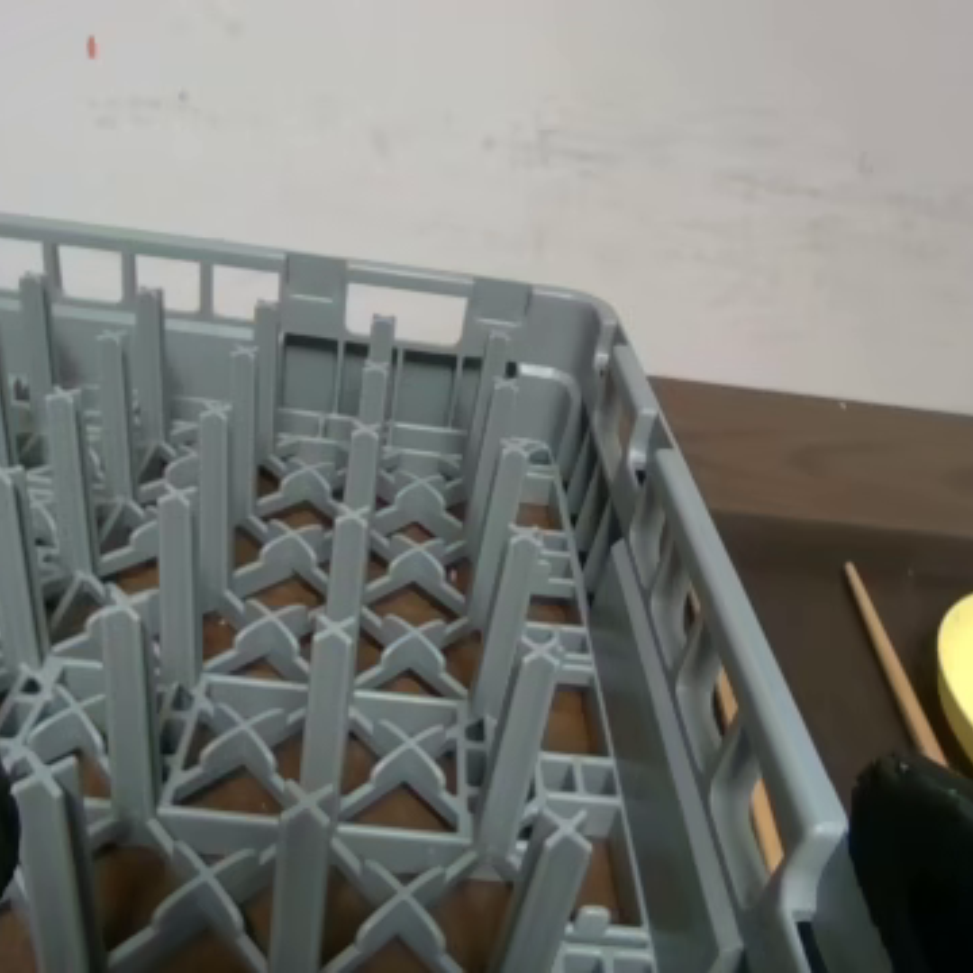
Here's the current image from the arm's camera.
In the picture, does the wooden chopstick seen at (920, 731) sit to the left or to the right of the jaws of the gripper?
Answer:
Right.
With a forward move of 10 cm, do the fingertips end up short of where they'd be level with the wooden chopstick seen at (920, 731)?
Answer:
Yes.
